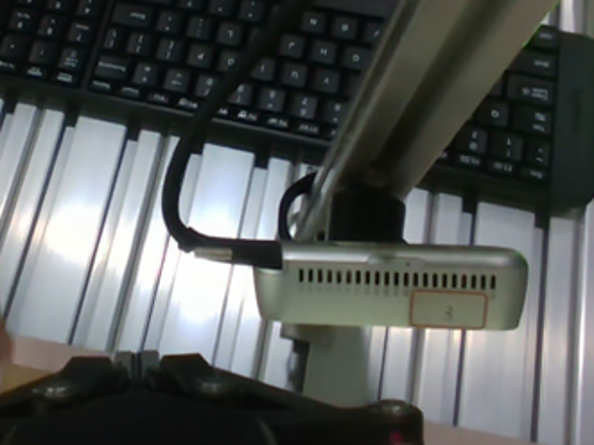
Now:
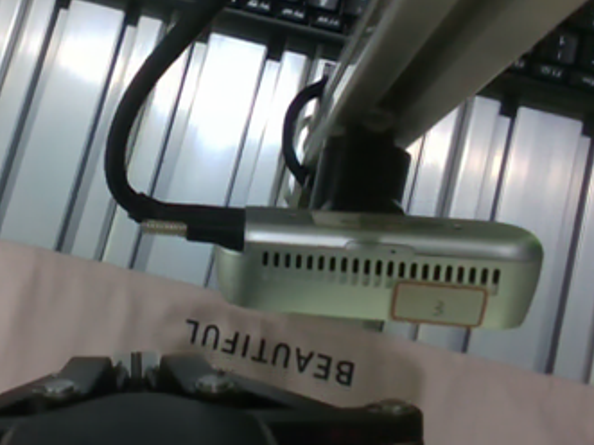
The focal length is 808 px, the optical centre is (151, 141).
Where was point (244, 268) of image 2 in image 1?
[282, 286]
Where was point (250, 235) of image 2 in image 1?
[287, 256]
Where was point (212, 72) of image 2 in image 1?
[207, 179]
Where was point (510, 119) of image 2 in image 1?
[472, 214]
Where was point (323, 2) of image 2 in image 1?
[303, 113]
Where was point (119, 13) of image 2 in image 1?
[121, 128]
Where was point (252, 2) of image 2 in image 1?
[241, 114]
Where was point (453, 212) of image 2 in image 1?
hidden
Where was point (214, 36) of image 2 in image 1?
[208, 146]
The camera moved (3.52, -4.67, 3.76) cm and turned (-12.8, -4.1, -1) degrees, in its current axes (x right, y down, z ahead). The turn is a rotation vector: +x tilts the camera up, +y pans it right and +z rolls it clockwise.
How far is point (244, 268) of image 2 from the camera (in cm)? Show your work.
Match in image 1: (282, 286)
Lens distortion: small
Corrected for the turn = (282, 286) rotated by (12.8, 4.1, 1) degrees = (339, 107)
Parallax in y = 107 − 268 = -161 px
Pixels from centre = 107 − 141 = -34 px
Depth = (focal length × move down − pixels from centre × move ahead) ÷ parallax = (808 × (-4.67) − (-34) × 3.76) ÷ (-161) = (-3773.36 − (-127.84)) ÷ (-161) = -3645.52 ÷ (-161) = 22.6 cm
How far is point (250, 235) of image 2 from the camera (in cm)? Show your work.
Match in image 1: (287, 256)
Lens distortion: small
Corrected for the turn = (287, 256) rotated by (12.8, 4.1, 1) degrees = (346, 78)
Parallax in y = 78 − 235 = -157 px
Pixels from centre = 78 − 141 = -63 px
Depth = (focal length × move down − pixels from centre × move ahead) ÷ parallax = (808 × (-4.67) − (-63) × 3.76) ÷ (-157) = (-3773.36 − (-236.88)) ÷ (-157) = -3536.48 ÷ (-157) = 22.5 cm
